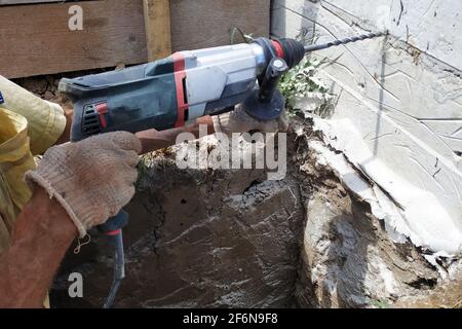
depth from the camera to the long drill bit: 4.0 ft
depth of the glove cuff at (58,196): 3.1 ft
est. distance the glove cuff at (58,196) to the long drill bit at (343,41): 1.8 ft
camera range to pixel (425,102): 4.0 ft
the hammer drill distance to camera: 3.5 ft
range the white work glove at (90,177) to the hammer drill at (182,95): 0.6 ft
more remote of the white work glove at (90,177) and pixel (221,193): pixel (221,193)
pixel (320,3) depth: 4.6 ft
